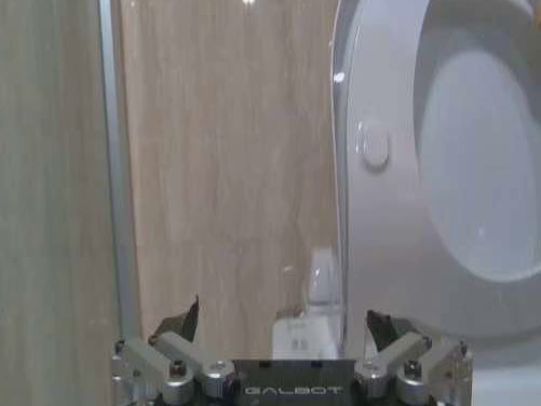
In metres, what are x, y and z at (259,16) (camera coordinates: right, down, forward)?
(-0.024, -0.295, 0.745)

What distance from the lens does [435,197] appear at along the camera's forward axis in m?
0.484

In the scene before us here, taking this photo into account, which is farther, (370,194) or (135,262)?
(135,262)

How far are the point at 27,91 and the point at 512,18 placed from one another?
835 millimetres

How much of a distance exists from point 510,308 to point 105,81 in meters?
0.731

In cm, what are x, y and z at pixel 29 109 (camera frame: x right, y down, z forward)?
(-47.7, -13.8, 69.1)

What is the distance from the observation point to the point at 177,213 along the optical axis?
0.725 m

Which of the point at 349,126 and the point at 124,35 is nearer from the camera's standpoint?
the point at 349,126

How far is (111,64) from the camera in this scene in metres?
0.716

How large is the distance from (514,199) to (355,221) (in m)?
0.269

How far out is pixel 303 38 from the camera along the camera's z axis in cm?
74.2

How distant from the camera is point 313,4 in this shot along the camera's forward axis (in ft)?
2.445

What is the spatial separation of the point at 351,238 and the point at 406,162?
0.088 m

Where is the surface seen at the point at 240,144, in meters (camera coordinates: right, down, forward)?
(-0.065, -0.092, 0.732)

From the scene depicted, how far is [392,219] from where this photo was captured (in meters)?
0.365

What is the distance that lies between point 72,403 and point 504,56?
874mm

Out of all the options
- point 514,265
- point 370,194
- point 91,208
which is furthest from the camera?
point 91,208

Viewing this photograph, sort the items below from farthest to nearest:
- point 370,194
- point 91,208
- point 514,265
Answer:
point 91,208 → point 514,265 → point 370,194

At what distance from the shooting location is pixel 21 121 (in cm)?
68.9

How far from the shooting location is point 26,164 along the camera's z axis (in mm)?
696

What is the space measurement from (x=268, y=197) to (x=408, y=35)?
1.238ft

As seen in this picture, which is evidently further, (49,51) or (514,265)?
(49,51)

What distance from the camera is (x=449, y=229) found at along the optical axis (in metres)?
0.478
